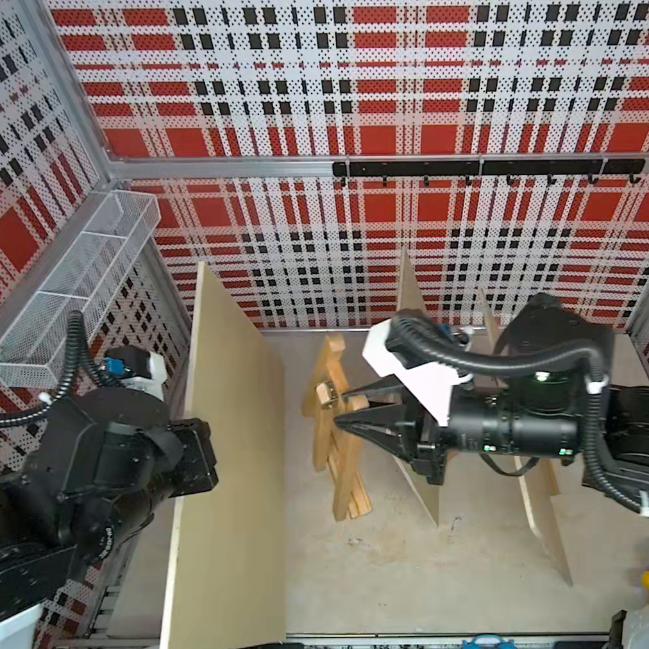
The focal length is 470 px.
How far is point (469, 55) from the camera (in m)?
0.78
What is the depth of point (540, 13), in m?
0.74
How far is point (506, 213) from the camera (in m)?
1.03
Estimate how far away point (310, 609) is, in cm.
81.2
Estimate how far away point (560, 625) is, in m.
0.80
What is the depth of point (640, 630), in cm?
59.8
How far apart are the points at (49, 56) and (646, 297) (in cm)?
129.4
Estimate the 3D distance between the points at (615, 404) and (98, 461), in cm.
38.0
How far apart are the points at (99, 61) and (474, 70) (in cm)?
63.2
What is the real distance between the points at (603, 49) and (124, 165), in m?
0.88
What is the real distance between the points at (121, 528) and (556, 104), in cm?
92.4
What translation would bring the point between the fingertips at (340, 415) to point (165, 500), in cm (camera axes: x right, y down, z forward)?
-15.8, 7.7, -1.2
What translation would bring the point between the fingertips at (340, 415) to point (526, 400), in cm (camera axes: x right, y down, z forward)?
14.3, -1.9, -10.6
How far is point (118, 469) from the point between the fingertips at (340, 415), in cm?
18.3
